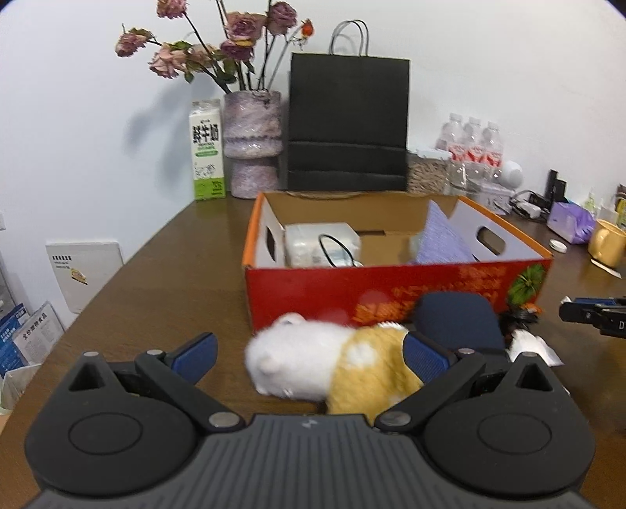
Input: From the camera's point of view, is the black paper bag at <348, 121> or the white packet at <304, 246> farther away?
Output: the black paper bag
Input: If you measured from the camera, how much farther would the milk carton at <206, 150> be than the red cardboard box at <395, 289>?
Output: 36.3 cm
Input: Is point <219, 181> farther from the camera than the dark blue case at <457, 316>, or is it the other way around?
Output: point <219, 181>
